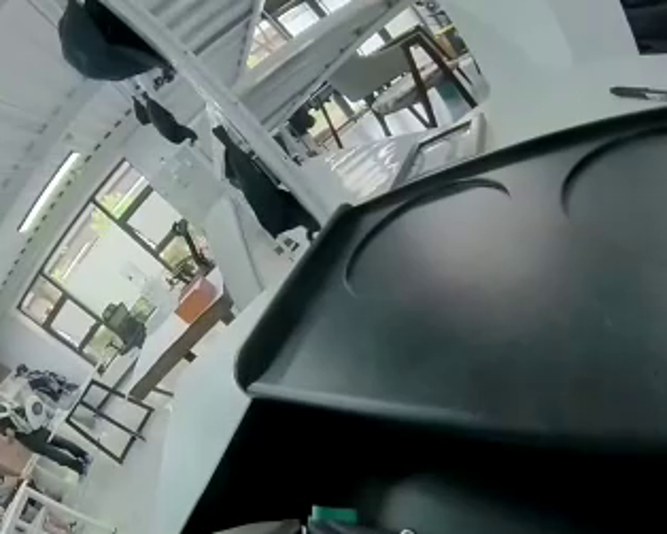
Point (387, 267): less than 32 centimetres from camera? yes
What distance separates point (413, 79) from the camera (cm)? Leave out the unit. 138.0
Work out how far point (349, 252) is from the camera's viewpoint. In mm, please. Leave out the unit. 181
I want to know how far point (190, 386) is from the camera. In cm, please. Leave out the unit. 41.0
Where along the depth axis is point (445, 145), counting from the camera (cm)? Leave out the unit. 41.4
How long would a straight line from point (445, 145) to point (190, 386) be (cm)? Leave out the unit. 47.4
